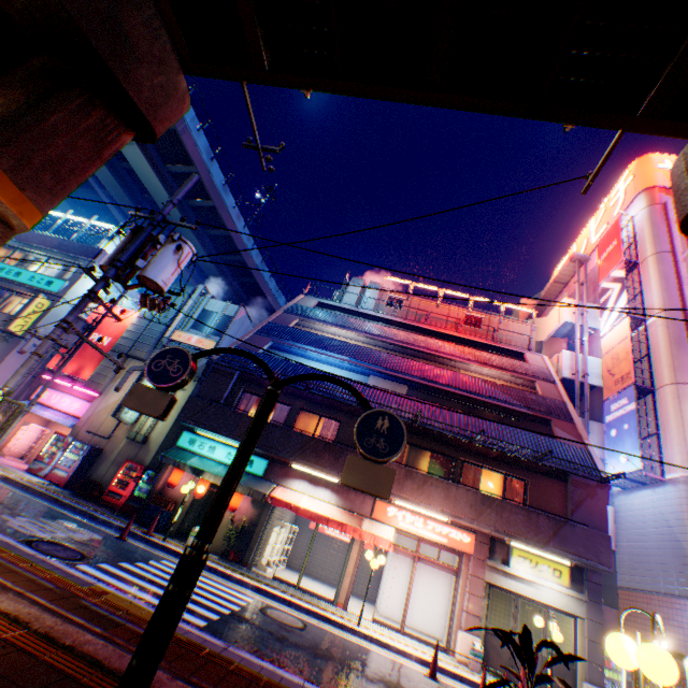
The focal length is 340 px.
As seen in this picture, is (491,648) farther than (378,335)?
No

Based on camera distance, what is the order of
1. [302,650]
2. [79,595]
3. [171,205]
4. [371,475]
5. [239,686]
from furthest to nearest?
[171,205] → [302,650] → [79,595] → [239,686] → [371,475]

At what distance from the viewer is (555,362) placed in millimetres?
23344

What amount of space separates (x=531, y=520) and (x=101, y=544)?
14315 mm

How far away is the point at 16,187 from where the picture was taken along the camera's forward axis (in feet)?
18.4

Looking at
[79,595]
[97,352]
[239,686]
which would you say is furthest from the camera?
[97,352]

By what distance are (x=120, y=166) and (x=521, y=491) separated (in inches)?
1595

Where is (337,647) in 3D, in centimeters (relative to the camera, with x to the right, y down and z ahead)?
(-18, 781, 885)

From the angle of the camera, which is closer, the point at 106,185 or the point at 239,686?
the point at 239,686

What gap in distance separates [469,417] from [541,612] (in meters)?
8.52

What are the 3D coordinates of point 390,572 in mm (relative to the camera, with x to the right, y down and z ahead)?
(2151, 10506, 15820)

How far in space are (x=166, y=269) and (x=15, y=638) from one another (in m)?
7.83

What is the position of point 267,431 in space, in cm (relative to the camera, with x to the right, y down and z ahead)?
(-334, 380, 1493)

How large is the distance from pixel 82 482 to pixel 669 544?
25773mm

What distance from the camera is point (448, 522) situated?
13875mm

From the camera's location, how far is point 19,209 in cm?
571

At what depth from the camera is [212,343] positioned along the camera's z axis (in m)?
20.4

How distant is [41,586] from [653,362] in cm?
2474

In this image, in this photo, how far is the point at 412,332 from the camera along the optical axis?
2572cm

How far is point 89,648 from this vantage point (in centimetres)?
370

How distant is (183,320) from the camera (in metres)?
21.5

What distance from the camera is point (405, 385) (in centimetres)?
1917

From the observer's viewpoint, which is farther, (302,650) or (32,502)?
(32,502)
